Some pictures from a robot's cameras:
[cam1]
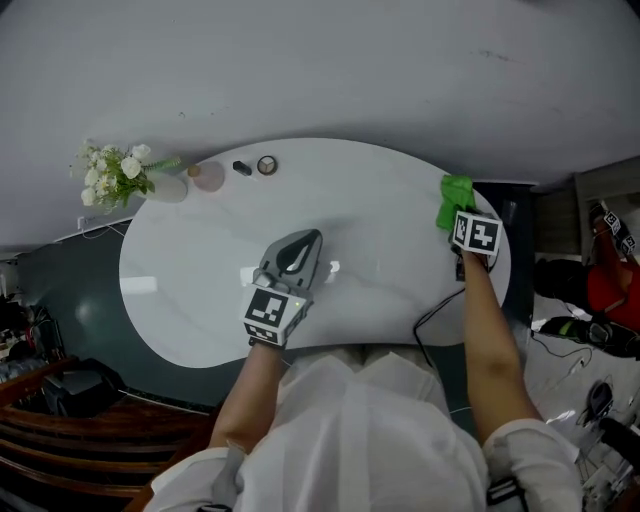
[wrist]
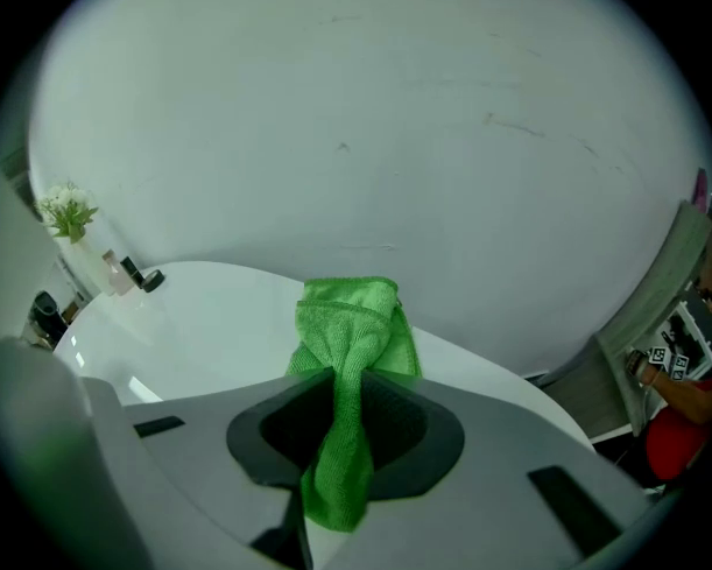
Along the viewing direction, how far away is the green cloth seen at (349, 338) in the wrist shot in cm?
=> 12.0 centimetres, roughly.
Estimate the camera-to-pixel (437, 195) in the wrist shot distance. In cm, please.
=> Approximately 17.9 centimetres.
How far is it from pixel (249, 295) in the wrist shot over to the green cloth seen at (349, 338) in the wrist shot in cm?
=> The distance is about 14.6 centimetres.
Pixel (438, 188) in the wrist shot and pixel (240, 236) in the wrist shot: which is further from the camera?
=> Pixel (240, 236) in the wrist shot, I'd say.
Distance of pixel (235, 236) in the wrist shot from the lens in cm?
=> It's about 23.9 centimetres away.
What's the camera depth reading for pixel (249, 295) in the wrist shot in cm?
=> Maybe 19.4 centimetres.
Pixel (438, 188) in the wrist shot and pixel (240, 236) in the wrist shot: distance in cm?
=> roughly 28.0 centimetres
